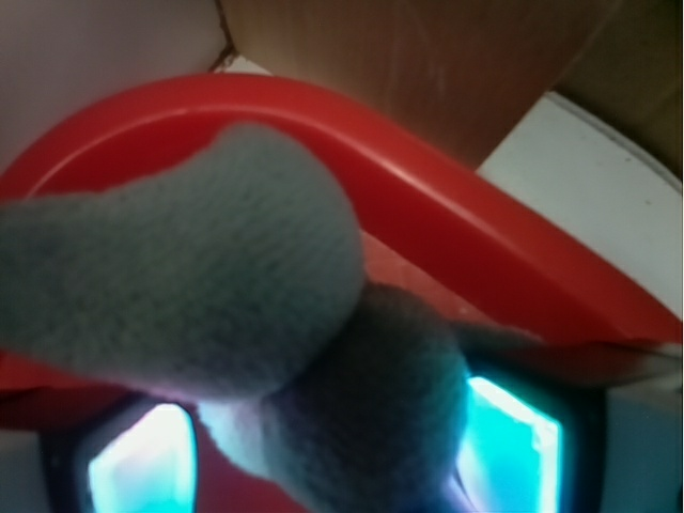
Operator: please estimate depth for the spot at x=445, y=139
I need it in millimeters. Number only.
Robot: 78
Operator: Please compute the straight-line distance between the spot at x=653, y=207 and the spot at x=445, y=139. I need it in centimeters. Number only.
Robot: 7
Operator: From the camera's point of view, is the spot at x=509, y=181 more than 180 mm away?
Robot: No
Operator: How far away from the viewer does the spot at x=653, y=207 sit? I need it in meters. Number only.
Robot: 0.09
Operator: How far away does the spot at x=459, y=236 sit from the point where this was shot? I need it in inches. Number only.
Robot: 3
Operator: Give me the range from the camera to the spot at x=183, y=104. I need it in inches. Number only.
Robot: 3
